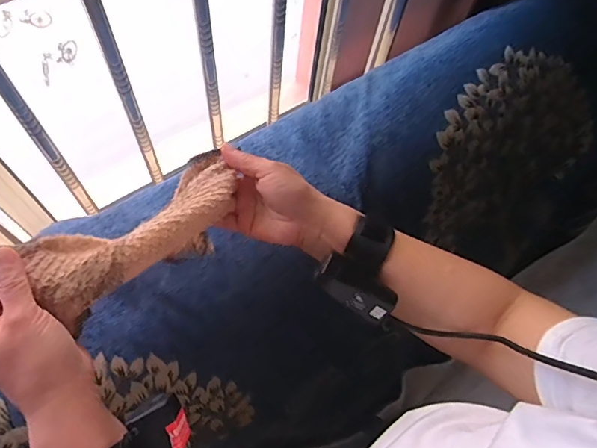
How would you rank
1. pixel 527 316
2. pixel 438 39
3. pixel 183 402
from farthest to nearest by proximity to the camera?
pixel 438 39 > pixel 183 402 > pixel 527 316

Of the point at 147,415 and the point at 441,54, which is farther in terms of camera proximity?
the point at 441,54

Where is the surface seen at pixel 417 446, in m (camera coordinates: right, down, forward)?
(0.083, 0.156, 0.313)

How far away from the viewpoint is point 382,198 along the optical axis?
2.009 ft

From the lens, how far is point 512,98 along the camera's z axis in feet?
2.246

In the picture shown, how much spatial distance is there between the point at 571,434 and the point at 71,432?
0.285m

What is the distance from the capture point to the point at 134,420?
0.912 feet

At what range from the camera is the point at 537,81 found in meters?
0.700

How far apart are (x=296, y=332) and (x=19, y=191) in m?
0.666

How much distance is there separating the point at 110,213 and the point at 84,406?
316 millimetres

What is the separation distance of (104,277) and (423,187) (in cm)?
46.6

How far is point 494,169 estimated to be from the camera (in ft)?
2.368

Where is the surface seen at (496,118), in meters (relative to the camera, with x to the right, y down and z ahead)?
(0.291, -0.156, 0.675)

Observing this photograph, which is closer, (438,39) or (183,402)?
(183,402)

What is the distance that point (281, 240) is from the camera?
1.355ft

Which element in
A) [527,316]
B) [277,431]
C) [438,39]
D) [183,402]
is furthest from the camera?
[438,39]

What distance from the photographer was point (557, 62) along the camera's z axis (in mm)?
720

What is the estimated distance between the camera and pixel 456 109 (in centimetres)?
64.8

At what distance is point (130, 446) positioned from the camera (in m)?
0.278

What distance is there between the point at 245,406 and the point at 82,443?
327 millimetres

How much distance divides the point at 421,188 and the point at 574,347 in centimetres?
37.5

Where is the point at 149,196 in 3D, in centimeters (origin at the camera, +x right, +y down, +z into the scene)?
(-19.5, -3.5, 56.8)

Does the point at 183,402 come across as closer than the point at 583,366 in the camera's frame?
No
